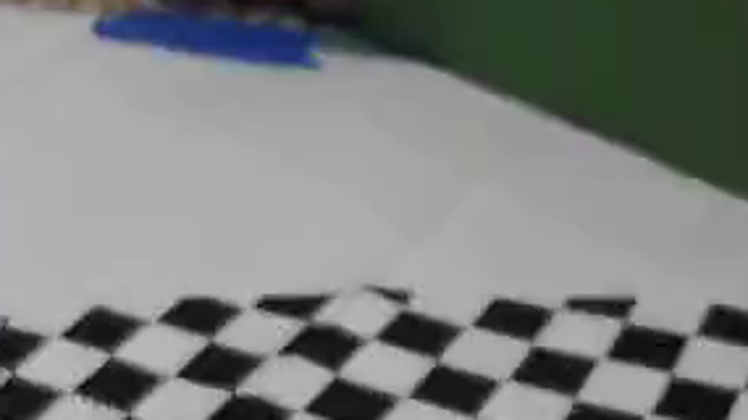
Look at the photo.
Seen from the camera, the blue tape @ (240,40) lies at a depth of five hundred eighty-three millimetres.
